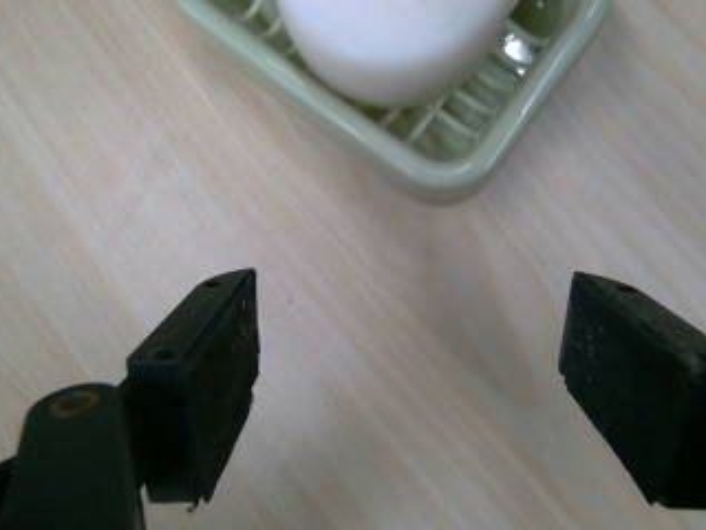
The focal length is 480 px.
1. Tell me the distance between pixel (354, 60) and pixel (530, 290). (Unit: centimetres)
About 9.9 cm
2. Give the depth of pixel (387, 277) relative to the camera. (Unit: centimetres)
About 17.3 cm
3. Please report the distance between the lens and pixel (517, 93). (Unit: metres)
About 0.137 m
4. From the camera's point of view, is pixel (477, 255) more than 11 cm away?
Yep
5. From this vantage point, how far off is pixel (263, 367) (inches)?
About 7.1 in
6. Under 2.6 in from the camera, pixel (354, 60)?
Nope
